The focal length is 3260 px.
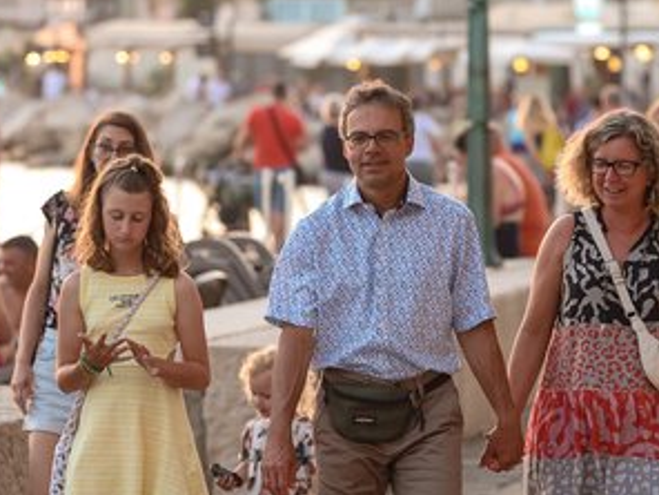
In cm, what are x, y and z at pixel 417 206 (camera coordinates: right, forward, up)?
(20, 746, 9)

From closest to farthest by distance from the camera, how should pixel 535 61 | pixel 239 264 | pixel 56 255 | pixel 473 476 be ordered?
1. pixel 56 255
2. pixel 473 476
3. pixel 239 264
4. pixel 535 61

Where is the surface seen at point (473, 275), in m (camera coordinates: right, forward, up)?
(0.33, 7.50, -0.06)

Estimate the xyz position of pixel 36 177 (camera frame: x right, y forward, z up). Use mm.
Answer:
(-6227, 69606, 1490)

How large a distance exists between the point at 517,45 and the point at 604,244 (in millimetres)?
57485

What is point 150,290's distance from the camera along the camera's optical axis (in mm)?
7883

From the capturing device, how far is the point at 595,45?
2642 inches

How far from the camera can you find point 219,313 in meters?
14.1

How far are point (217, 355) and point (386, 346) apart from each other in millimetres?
5236

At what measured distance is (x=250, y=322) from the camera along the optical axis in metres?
13.5

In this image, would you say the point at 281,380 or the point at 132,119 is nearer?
the point at 281,380

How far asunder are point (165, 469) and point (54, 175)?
213ft

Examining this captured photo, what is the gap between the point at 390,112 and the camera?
24.2 feet

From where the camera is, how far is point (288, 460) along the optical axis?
24.2 ft

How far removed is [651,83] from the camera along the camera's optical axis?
3029 inches

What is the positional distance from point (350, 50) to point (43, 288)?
65.2 meters

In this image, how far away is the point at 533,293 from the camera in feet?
24.7

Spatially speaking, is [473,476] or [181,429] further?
[473,476]

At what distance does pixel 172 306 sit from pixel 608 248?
1120mm

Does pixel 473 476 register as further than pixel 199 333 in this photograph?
Yes

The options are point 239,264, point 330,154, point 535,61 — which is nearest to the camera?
point 239,264

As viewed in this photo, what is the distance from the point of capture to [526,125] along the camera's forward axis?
1012 inches

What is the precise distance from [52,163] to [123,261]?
2833 inches
